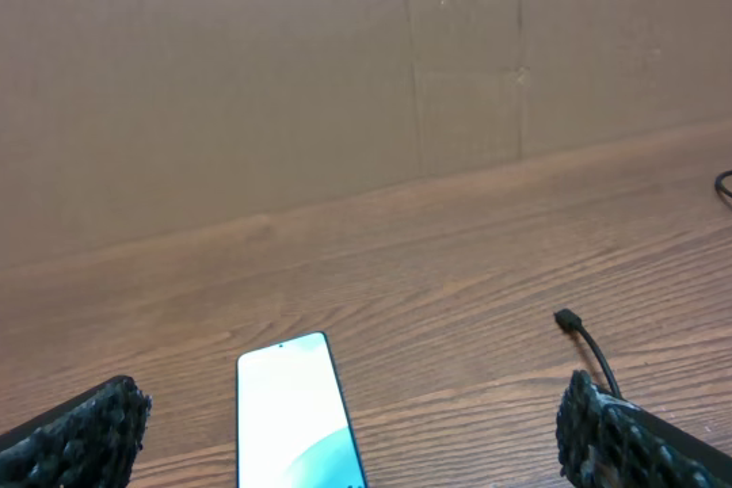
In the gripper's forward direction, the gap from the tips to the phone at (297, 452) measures 11.8 centimetres.
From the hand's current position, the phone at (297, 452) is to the left.
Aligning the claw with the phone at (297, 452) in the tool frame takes 3.7 centimetres to the left and 16.4 centimetres down.
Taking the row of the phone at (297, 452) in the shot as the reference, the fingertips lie above it.
